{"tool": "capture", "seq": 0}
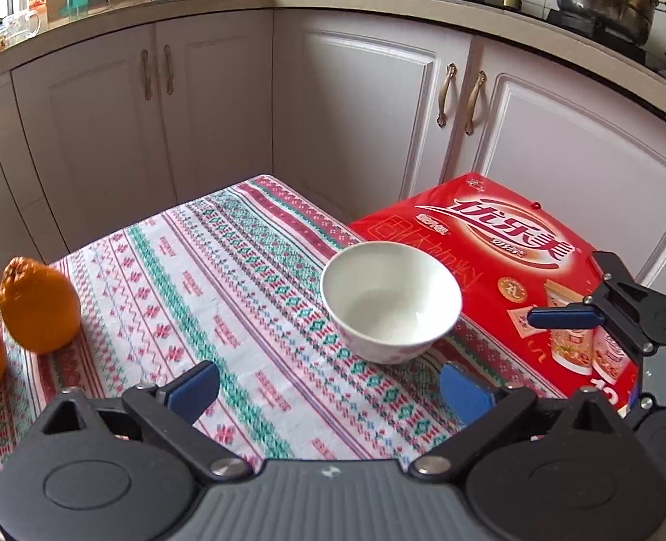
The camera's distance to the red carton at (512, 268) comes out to 398 mm.
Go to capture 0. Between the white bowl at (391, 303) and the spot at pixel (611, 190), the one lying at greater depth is the spot at pixel (611, 190).
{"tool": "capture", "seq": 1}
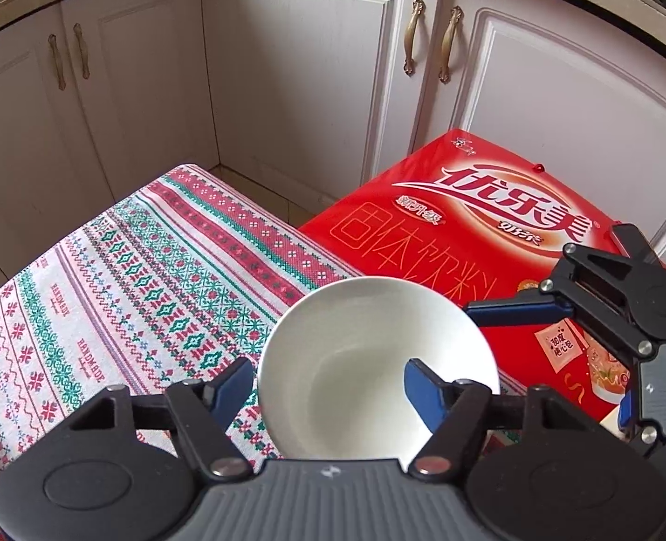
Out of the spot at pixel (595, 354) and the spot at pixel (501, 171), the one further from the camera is the spot at pixel (501, 171).
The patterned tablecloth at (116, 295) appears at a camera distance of 224 mm.
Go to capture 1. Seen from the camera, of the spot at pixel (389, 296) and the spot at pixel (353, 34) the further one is the spot at pixel (353, 34).
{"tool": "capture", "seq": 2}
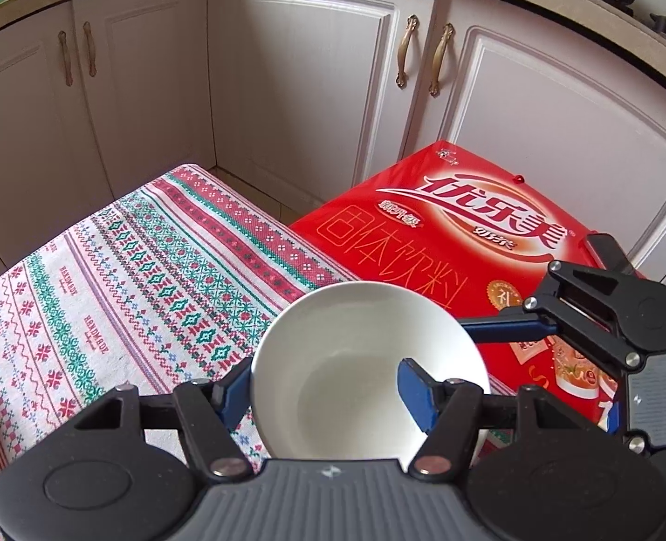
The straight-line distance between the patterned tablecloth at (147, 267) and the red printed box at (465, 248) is 299 mm.
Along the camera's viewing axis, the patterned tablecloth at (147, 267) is 263 mm out.
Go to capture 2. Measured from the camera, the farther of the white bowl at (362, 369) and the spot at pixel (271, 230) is the spot at pixel (271, 230).
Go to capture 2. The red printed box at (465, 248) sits 334 mm from the camera.
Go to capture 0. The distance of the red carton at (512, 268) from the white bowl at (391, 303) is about 197 mm.
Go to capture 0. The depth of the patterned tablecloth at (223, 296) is 316 mm.
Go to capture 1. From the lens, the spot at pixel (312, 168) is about 840 mm away.
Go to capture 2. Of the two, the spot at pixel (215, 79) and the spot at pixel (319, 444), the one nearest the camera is the spot at pixel (319, 444).
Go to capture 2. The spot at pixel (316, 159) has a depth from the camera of 822 mm.
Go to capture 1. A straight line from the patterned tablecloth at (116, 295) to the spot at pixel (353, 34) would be 589 mm long.
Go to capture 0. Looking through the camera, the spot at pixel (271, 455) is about 212 mm away.
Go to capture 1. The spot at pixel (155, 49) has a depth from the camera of 662 mm.
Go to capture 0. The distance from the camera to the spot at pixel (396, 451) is 222 mm.
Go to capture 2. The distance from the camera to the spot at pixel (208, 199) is 324 mm.
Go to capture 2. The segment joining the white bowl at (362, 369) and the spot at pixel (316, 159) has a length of 725 mm.
